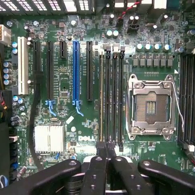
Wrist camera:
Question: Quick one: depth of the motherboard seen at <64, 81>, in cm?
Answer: Approximately 25.2 cm

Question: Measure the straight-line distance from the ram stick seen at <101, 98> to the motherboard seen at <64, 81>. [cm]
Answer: Approximately 6.5 cm

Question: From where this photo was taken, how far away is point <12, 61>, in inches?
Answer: Approximately 9.8 in

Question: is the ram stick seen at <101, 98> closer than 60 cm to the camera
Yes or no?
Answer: Yes

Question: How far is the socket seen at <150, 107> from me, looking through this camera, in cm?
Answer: Approximately 25.0 cm

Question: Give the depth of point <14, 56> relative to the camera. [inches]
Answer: Approximately 9.7 in

